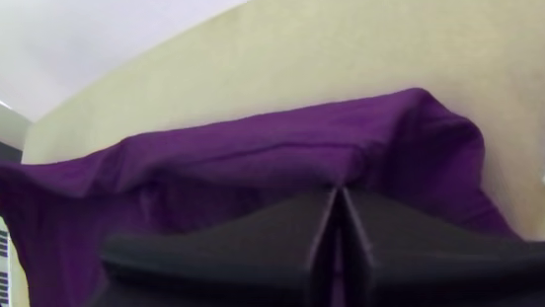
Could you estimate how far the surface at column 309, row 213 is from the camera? Approximately 7 centimeters.
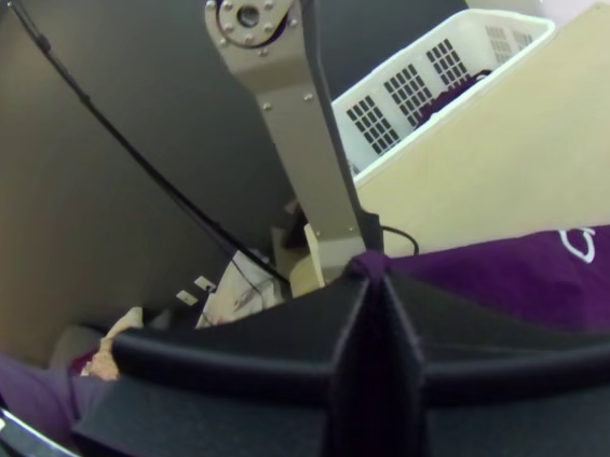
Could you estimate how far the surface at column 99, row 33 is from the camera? Approximately 118 centimeters.
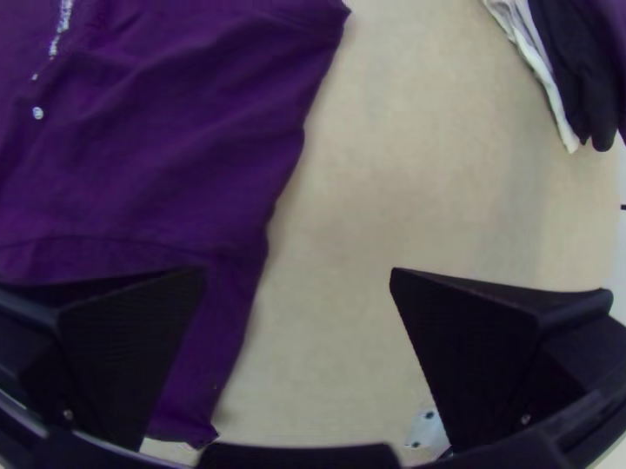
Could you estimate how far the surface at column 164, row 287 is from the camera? Approximately 8 centimeters.
